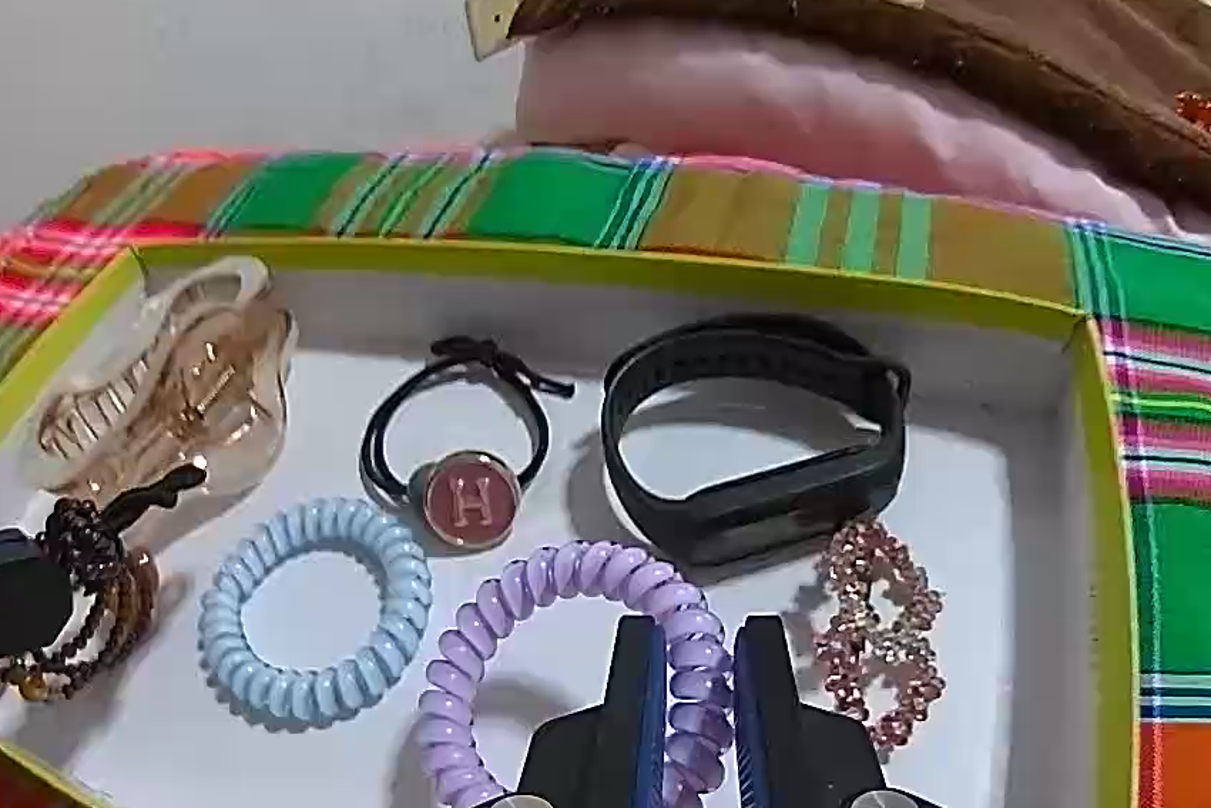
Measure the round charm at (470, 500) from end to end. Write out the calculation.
Physical size ≈ 2.2 cm
Edges: (447, 454), (493, 546)
Size in pixels = √((493 − 447)² + (546 − 454)²) = 103 px
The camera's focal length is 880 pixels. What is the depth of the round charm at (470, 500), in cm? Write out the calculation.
Distance from the camera = focal length × physical size / size in pixels = 880 × 2.2 / 103 = 18.8 cm
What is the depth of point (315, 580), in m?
0.182
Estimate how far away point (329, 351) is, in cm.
23.6
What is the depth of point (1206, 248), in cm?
24.2
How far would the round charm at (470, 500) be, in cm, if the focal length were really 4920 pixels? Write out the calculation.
Distance from the camera = focal length × physical size / size in pixels = 4920 × 2.2 / 103 = 105.1 cm
